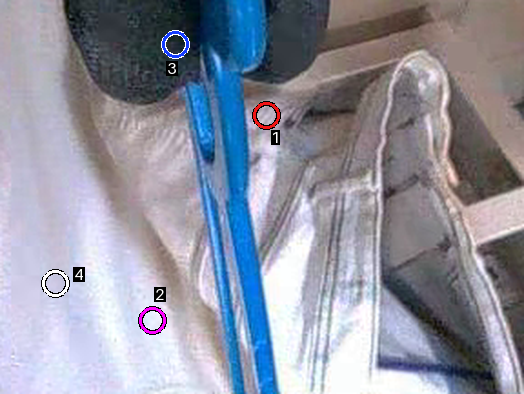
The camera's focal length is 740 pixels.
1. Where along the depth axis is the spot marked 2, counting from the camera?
Close to 513 millimetres.
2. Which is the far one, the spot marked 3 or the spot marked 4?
The spot marked 4 is the farther one.
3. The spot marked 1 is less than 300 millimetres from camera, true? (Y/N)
N
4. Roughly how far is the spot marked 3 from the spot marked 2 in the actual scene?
I'd say 448 millimetres.
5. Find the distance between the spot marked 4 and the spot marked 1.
Somewhere around 195 millimetres.
